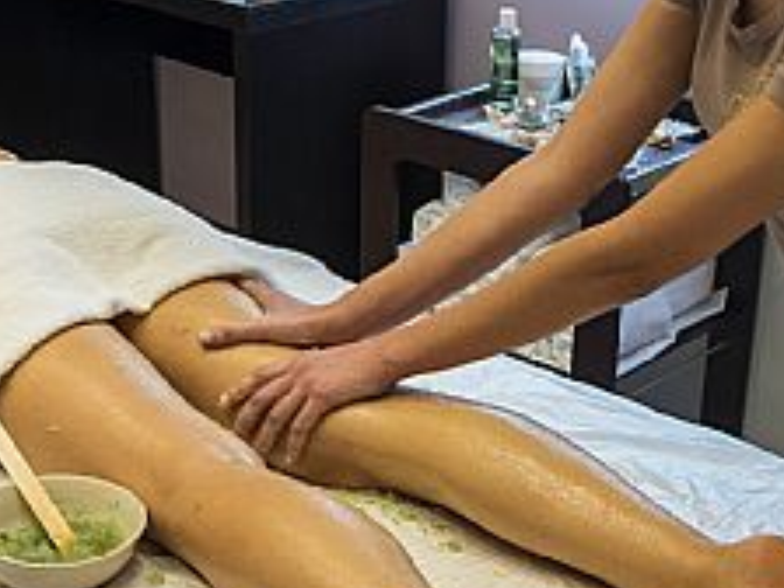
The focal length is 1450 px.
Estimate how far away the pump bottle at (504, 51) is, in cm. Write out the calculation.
Edges: (508, 6), (502, 109)
Physical size: about 16.1 cm
Size in the image = sqrt((508 - 502)^2 + (109 - 6)^2) = 103 px
Distance from the camera = focal length * physical size / size in the image = 1450 * 16.1 / 103 = 226.7 cm
